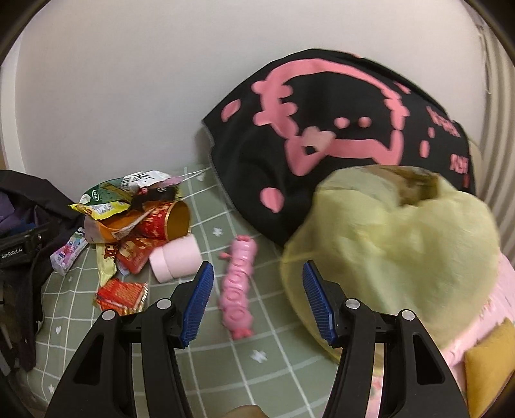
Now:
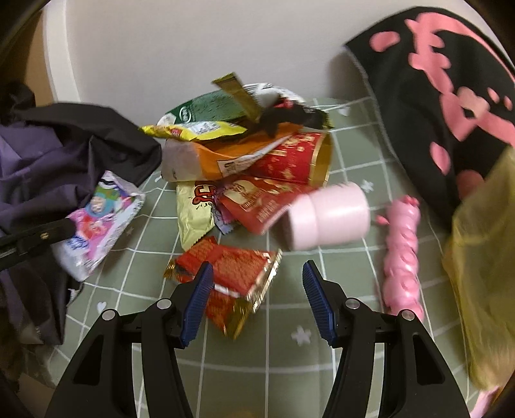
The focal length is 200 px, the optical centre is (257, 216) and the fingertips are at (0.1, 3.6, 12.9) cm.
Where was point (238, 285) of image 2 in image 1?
[127, 303]
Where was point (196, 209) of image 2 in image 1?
[106, 261]
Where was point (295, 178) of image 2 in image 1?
[159, 235]
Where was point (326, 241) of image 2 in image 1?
[175, 275]
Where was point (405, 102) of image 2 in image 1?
[242, 160]
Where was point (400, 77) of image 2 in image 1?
[241, 139]
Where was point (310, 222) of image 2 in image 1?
[162, 264]
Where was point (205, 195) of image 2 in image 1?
[110, 252]
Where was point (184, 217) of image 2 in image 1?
[100, 267]
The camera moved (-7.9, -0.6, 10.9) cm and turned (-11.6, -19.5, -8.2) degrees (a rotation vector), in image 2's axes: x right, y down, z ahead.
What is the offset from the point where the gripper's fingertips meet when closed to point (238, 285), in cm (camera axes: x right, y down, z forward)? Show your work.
Match in image 1: (127, 303)
Lens distortion: too large to triangulate
Depth by eye ≈ 13.1 cm
Right of the camera ≈ -1.3 cm
Down from the camera ≈ 4.8 cm
Offset = (right, down, depth) - fingertips = (-1.3, 4.8, 13.1) - (0.1, 3.6, 12.9) = (-1.4, 1.2, 0.2) cm
If I closed now, would that point be between the fingertips? maybe
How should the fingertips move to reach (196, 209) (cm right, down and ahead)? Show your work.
Match in image 1: (106, 261)
Lens distortion: too large to triangulate
Depth by eye ≈ 17.8 cm
Right of the camera ≈ -5.6 cm
Down from the camera ≈ -0.7 cm
Offset = (right, down, depth) - fingertips = (-5.6, -0.7, 17.8) - (0.1, 3.6, 12.9) = (-5.7, -4.3, 4.9) cm
If I closed now, would that point be between the fingertips? no
